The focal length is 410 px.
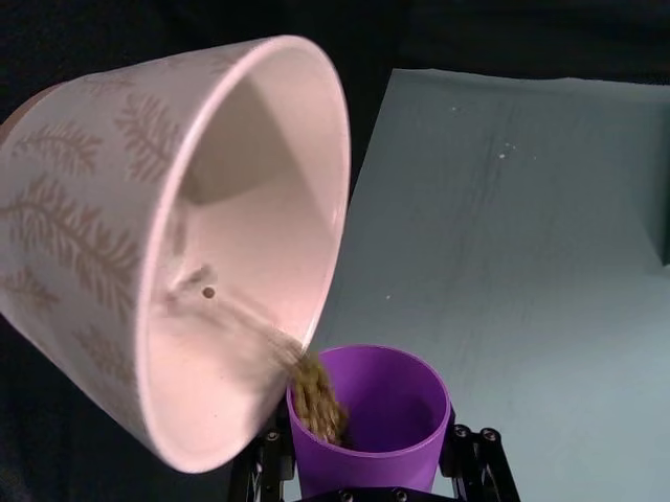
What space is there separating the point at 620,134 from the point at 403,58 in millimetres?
429

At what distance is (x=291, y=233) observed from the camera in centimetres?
19.7

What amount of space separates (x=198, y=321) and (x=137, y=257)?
0.110 metres

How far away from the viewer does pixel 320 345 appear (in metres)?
0.756

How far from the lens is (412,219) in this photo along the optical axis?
0.783 metres

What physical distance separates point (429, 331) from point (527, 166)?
0.359 meters

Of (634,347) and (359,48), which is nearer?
(359,48)

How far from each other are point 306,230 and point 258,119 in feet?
0.188

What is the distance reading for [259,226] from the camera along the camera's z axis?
197 millimetres

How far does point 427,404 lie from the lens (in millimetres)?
149

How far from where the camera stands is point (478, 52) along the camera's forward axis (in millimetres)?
769

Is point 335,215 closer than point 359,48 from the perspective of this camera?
Yes

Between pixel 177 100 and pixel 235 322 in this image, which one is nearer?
pixel 177 100

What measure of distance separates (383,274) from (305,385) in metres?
0.627

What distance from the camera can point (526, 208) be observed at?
74.9cm

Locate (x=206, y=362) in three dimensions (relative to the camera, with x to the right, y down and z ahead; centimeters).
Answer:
(-5.2, 4.5, 16.8)

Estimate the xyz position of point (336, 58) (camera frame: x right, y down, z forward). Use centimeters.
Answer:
(0.2, -16.1, 34.1)

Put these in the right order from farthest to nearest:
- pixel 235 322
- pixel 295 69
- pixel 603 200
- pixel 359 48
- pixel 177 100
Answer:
pixel 603 200 → pixel 359 48 → pixel 235 322 → pixel 295 69 → pixel 177 100

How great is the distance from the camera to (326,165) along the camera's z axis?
0.180 meters

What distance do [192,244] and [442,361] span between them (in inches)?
23.71

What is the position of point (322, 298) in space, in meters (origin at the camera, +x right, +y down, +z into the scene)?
(-0.005, 0.023, 0.198)

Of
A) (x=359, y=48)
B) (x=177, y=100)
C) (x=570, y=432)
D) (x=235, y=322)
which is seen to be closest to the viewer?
(x=177, y=100)

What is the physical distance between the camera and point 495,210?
0.758 meters
